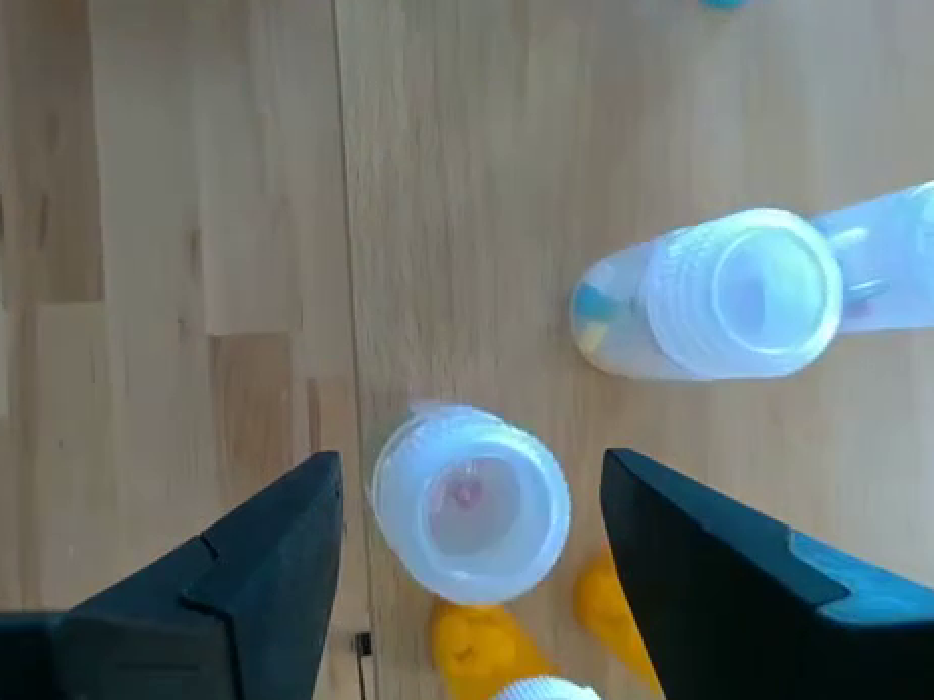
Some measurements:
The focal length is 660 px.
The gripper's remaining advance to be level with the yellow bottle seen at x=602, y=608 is 4.1 cm.
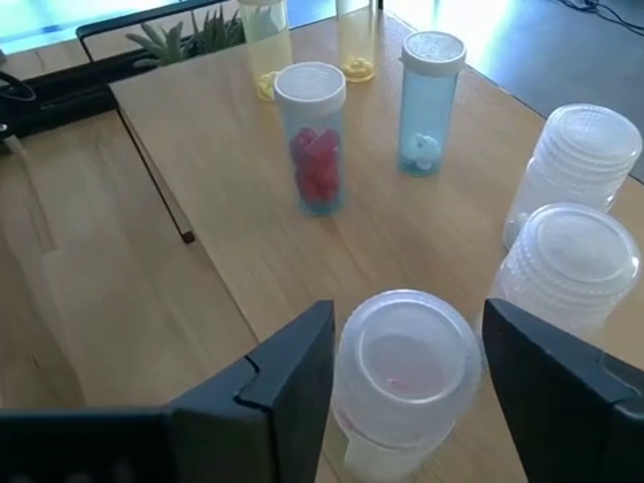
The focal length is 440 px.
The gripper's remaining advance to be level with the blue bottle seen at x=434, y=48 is 9.3 cm.
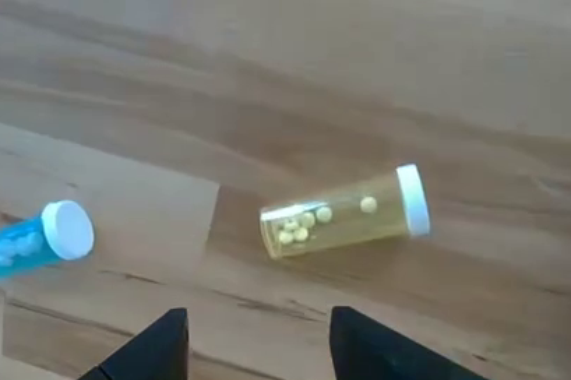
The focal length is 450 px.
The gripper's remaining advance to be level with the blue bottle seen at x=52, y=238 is 9.2 cm.
